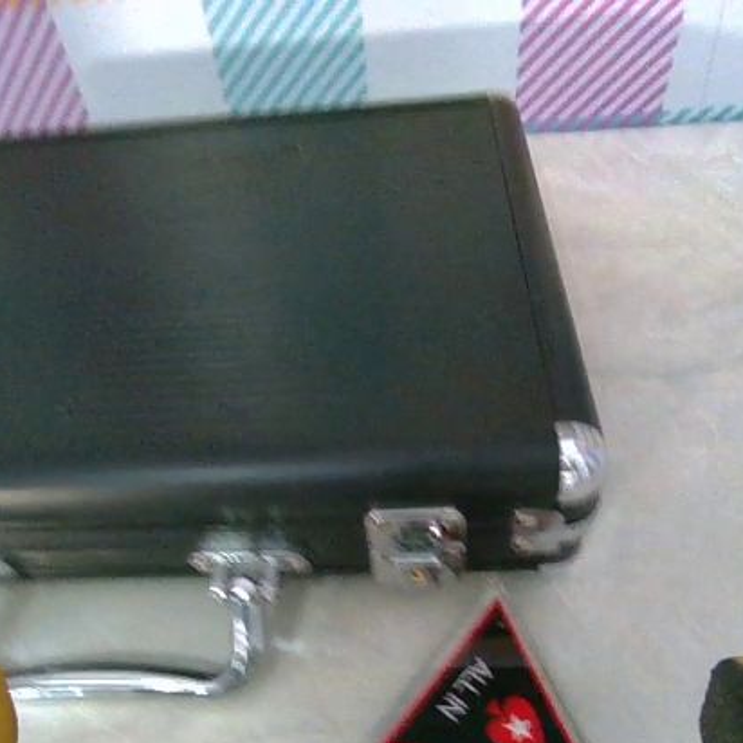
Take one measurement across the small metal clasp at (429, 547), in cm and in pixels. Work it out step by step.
Physical span ≈ 2.8 cm
Edges: (369, 549), (465, 546)
Apparent span = √((465 - 369)² + (549 - 546)²) = 96 px
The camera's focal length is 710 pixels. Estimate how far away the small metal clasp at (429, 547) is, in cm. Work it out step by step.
Distance = focal length × physical span / apparent span = 710 × 2.8 / 96 = 20.7 cm
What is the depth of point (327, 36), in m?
0.40
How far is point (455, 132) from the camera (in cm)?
28.6
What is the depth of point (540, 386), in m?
0.20
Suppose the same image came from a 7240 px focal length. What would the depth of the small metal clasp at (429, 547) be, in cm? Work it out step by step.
Distance = focal length × physical span / apparent span = 7240 × 2.8 / 96 = 211.2 cm
